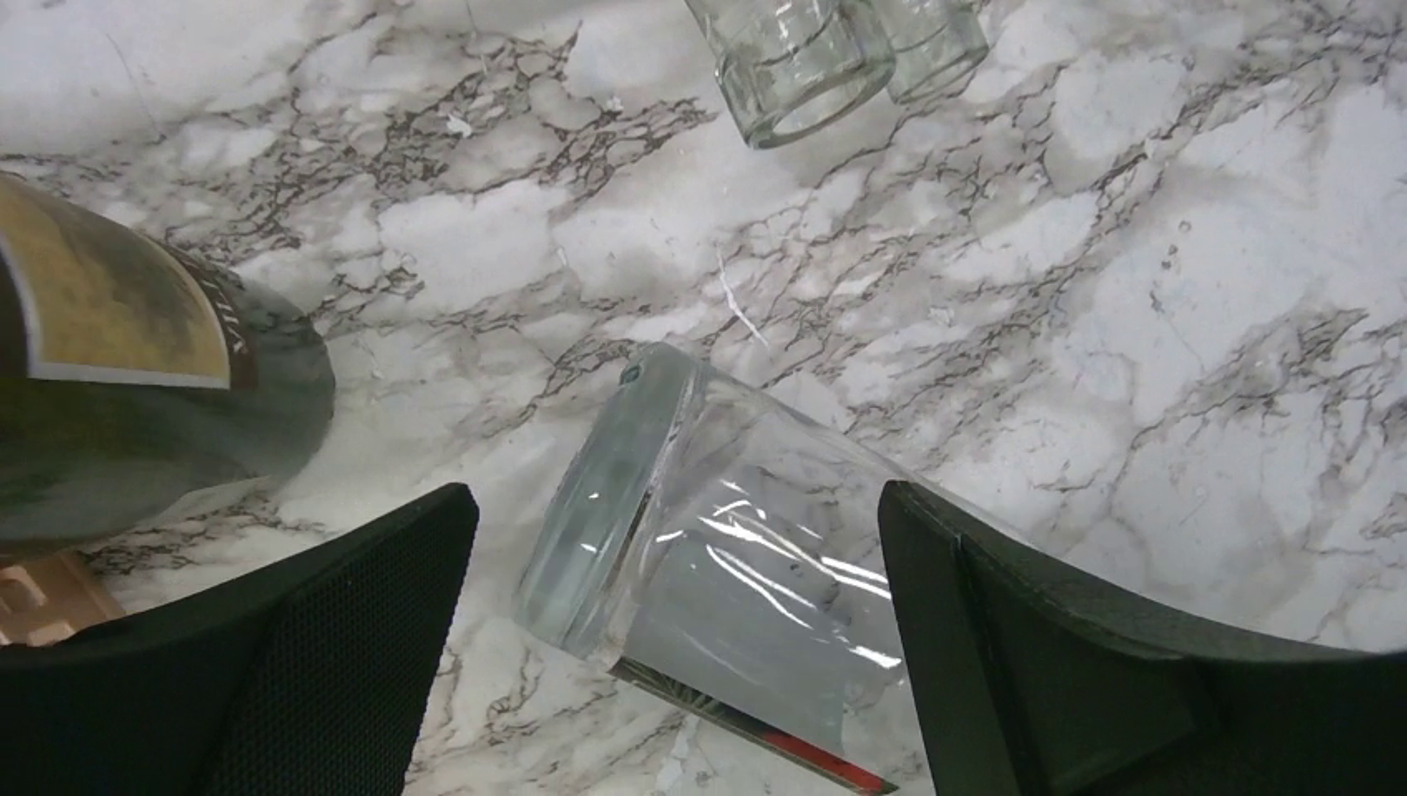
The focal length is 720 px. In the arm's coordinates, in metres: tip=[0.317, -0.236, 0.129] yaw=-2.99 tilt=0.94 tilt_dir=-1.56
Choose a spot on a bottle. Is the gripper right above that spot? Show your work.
Bottle: pixel (168, 382)
Spot straight below the gripper: (631, 478)
Gap right in the image ≈ -0.097 m
Gap up in the image ≈ 0.023 m
Image right, in the arm's axes = (cos(yaw), sin(yaw)) = (cos(-2.99), sin(-2.99)) = (-0.989, -0.151)
Image up, in the arm's axes = (-sin(yaw), cos(yaw)) = (0.151, -0.989)
Move = gap right × image right + gap up × image up = -0.097 × (-0.989, -0.151) + 0.023 × (0.151, -0.989) = (0.099, -0.008) m
New position = tip + move = (0.317, -0.236) + (0.099, -0.008) = (0.416, -0.244) m
Distance to move = √(0.099² + (-0.008)²) = 0.099 m
Lined up (within 0.02 m)? 0.099 ≥ 0.02, so no
